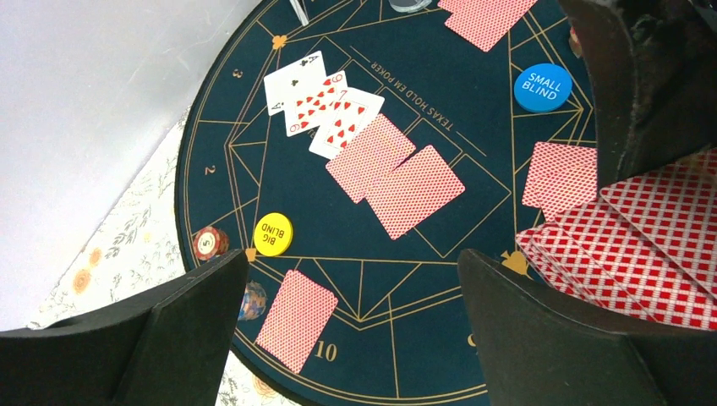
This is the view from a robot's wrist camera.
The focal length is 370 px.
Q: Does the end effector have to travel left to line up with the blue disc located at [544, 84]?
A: No.
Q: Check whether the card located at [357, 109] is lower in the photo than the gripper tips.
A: No.
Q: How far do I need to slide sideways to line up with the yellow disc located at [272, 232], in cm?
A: left: 9.9
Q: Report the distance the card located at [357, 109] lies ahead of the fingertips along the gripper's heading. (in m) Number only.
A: 0.275
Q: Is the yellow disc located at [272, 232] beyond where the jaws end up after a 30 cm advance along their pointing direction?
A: No.
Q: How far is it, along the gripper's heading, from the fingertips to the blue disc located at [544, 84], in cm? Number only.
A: 23.1
